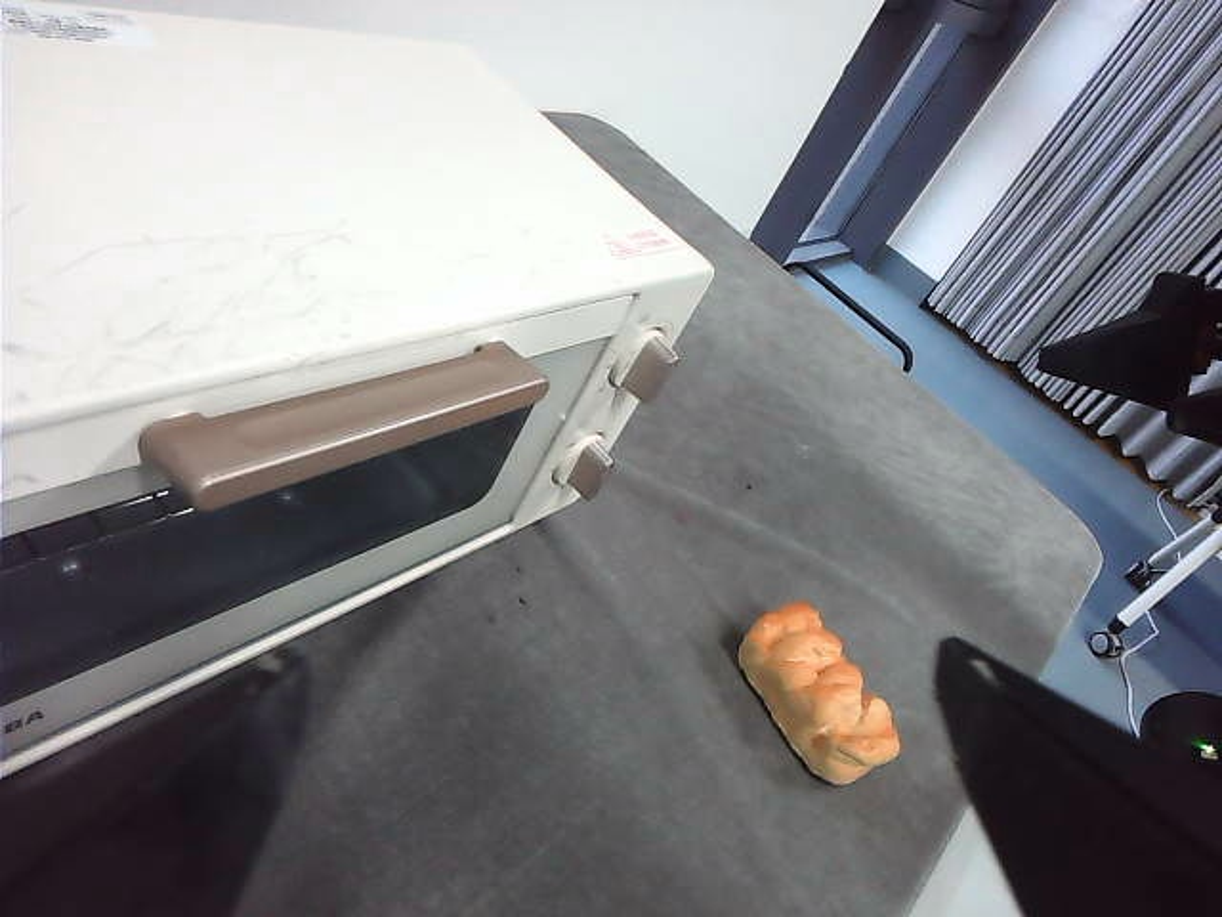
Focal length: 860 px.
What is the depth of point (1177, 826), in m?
0.074
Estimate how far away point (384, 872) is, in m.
0.362
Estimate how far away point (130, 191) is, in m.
0.273
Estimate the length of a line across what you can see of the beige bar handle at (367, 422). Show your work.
Real size: about 13.4 cm
Opposite edges: (155, 472), (547, 380)
Apparent size = sqrt((547 - 155)^2 + (472 - 380)^2) = 403 px
